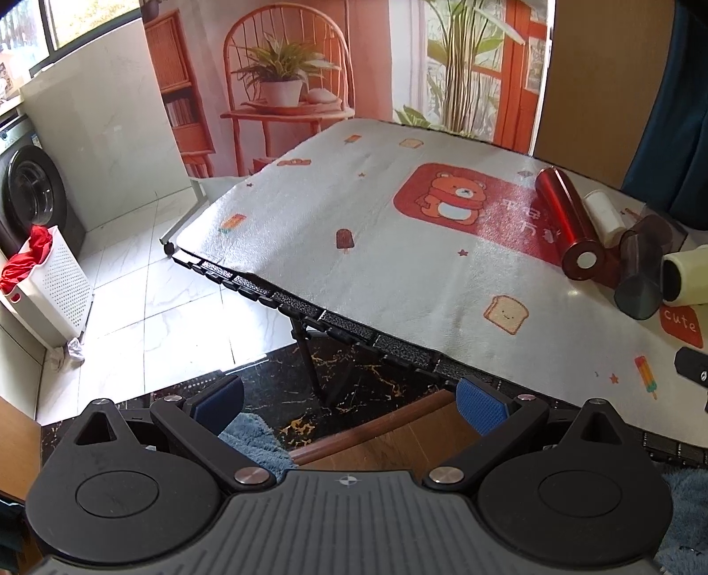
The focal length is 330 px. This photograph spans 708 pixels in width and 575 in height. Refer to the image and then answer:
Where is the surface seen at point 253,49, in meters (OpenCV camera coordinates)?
(-0.282, -0.724, 0.720)

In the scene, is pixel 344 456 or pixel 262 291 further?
pixel 344 456

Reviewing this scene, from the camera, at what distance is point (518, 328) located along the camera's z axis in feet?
0.972

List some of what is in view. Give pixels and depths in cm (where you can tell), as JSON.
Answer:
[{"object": "red cup", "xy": [567, 221], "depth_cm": 33.0}, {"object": "white laundry basket", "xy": [48, 283]}, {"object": "washing machine", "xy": [30, 190]}]

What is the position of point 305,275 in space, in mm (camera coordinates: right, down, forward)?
(-50, -27, 355)

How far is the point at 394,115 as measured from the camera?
794 mm

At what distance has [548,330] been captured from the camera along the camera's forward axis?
291 mm

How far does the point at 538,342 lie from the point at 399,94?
0.740 m

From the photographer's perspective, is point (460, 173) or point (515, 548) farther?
point (460, 173)

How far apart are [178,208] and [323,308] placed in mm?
1443

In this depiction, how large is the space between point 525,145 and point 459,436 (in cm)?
74.7

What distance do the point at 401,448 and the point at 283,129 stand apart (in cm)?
94.9

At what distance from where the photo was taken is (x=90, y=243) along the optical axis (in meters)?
1.344

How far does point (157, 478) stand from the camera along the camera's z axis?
0.053 m

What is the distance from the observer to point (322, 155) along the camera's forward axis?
55.1cm

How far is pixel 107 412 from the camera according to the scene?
0.074 meters

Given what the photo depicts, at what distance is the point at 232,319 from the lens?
96.6cm

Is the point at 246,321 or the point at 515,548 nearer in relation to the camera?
the point at 515,548
